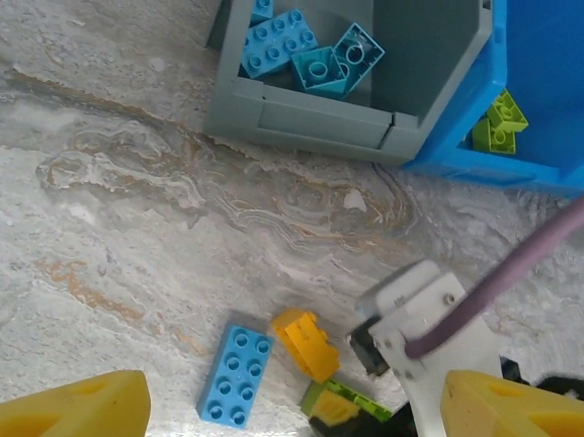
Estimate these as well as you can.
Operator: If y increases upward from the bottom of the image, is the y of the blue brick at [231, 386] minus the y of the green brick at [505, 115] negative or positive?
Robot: Negative.
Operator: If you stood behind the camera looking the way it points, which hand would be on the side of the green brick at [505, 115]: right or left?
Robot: Right.
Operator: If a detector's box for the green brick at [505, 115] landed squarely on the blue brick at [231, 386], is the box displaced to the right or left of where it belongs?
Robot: Left.
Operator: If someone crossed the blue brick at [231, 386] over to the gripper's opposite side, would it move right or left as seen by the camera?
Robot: Right.
